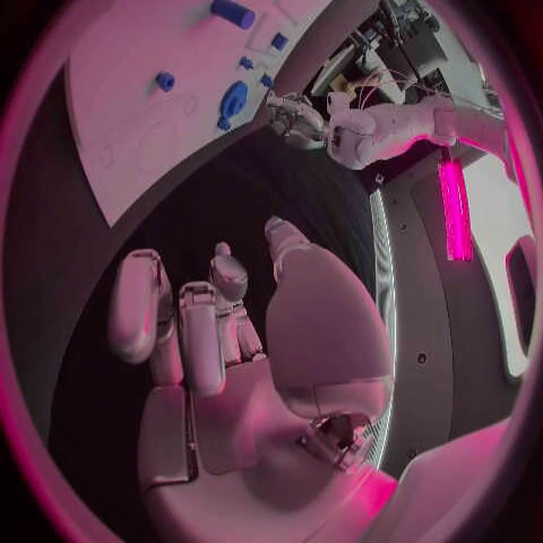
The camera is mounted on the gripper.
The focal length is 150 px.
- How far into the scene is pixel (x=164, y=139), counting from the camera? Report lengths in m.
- Pixel (x=164, y=139) sits about 0.146 meters away.
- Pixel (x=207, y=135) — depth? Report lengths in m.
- Roughly 0.232 meters.
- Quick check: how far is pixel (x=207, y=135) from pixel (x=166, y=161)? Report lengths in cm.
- Around 9.6 centimeters, point to point.
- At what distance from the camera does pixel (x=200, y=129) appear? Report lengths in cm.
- That's 20.2 centimeters.
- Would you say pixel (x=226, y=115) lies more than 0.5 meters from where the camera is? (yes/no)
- no
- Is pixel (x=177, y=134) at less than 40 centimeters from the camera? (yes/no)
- yes
